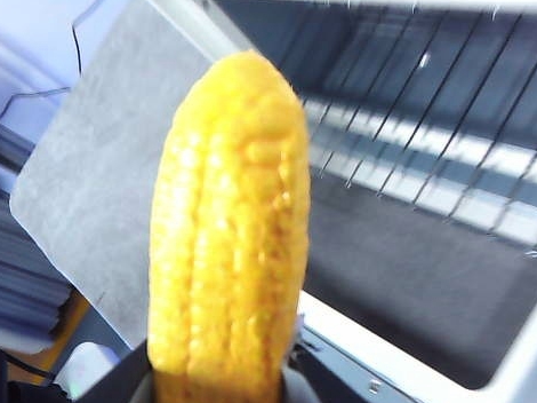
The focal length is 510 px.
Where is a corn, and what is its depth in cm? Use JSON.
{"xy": [231, 194], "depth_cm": 9.9}
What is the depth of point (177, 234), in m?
0.102
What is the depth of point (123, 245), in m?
0.588
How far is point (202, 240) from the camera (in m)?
0.101
